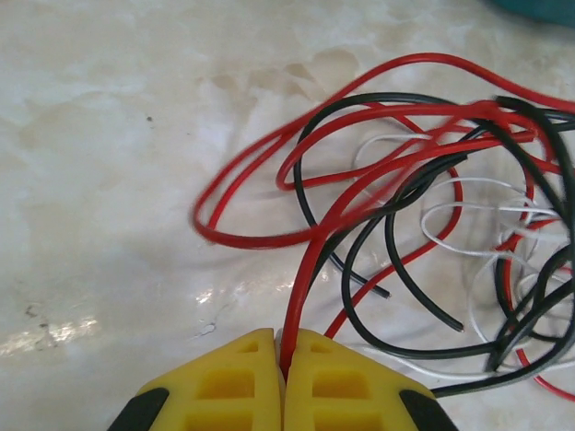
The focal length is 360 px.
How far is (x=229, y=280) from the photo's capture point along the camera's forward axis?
0.453 ft

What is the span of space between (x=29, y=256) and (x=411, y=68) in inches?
7.65

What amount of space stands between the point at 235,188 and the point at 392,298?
0.273 ft

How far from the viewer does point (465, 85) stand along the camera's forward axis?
0.21 metres

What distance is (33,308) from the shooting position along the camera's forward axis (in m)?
0.12

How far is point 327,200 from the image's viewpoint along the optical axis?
16.0cm

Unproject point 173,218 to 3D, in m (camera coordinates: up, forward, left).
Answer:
(-0.001, 0.136, 0.043)

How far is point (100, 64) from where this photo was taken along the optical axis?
14.0 cm

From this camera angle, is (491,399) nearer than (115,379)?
No

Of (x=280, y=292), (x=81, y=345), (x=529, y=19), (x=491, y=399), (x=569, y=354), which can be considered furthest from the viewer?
(x=529, y=19)

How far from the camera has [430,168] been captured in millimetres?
133

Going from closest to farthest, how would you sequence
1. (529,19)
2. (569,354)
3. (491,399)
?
(491,399), (569,354), (529,19)

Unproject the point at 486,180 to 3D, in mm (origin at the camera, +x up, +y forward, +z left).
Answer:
(18, 195, -106)

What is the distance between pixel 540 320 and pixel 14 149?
0.24 m

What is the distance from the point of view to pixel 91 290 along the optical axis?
12.1 cm

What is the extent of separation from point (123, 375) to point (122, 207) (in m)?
0.06

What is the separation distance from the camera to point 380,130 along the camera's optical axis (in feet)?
0.59

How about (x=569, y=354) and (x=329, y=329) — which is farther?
(x=569, y=354)

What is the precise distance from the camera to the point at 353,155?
17.0 centimetres

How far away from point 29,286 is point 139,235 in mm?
38

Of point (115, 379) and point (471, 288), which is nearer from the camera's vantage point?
point (115, 379)

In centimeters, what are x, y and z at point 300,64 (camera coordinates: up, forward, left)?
(7.1, 17.1, -0.6)

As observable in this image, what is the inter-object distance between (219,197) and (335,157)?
5.7 cm
